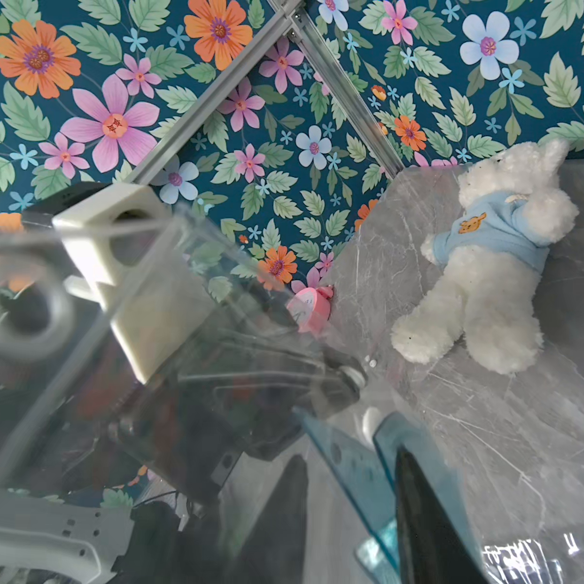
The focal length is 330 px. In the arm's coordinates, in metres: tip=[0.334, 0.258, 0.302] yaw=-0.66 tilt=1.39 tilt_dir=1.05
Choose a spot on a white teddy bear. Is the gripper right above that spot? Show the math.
White teddy bear: pixel (491, 263)
Where the gripper would land: below the image
Error right in the image ≈ 0.063 m
Error up in the image ≈ 0.255 m
Image right, in the arm's axes = (cos(yaw), sin(yaw)) = (cos(-0.66), sin(-0.66)) = (0.790, -0.613)
Image up, in the arm's axes = (-sin(yaw), cos(yaw)) = (0.613, 0.790)
Move = error right × image right + error up × image up = 0.063 × (0.790, -0.613) + 0.255 × (0.613, 0.790) = (0.206, 0.163) m
Target = tip + move = (0.334, 0.258) + (0.206, 0.163) = (0.540, 0.421) m
Length of the move = √(0.206² + 0.163²) = 0.263 m
Lined up (within 0.02 m)? 0.263 ≥ 0.02, so no
